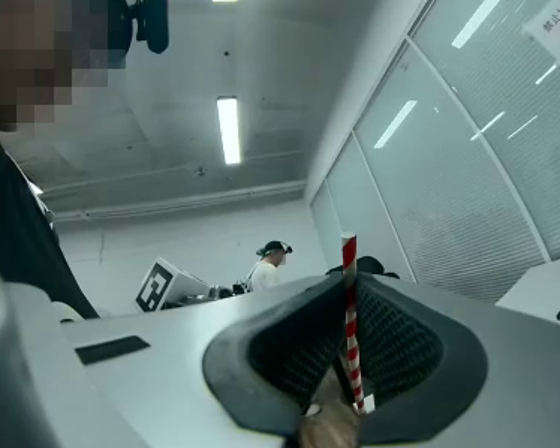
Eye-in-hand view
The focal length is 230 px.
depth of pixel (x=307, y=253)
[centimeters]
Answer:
388.4 cm
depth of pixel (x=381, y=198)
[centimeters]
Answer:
187.7 cm
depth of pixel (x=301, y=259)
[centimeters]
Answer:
386.1 cm
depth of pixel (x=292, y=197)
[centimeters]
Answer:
424.4 cm
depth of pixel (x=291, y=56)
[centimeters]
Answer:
230.3 cm
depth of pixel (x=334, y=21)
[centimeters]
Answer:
184.6 cm
